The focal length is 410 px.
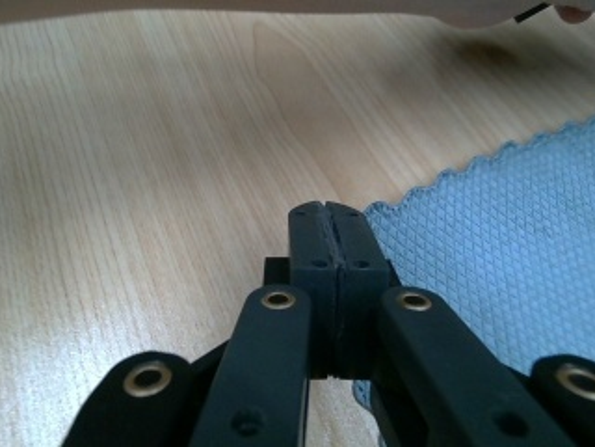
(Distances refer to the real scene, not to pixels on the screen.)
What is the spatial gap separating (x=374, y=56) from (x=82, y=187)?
123 millimetres

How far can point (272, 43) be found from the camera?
0.166 meters

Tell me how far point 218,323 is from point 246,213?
0.035 meters

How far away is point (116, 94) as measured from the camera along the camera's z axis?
0.468ft

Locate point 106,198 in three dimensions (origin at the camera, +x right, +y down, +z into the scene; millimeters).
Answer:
(-58, -8, 122)

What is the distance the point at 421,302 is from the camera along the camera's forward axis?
0.070 metres

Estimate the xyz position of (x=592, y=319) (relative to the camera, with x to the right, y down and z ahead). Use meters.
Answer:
(0.087, 0.028, 0.121)

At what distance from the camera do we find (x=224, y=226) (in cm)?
12.2

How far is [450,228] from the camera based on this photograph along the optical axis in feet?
0.429

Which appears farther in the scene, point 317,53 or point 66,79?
point 317,53

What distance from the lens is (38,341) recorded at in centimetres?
9.9

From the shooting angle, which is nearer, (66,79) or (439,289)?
(439,289)

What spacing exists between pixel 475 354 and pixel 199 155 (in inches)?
4.09

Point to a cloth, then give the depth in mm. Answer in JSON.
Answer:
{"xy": [547, 243], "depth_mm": 132}

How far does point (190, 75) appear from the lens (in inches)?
5.96

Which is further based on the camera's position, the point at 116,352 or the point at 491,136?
the point at 491,136

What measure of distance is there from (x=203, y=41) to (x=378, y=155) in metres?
0.085

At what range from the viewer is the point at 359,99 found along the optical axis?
0.155 meters
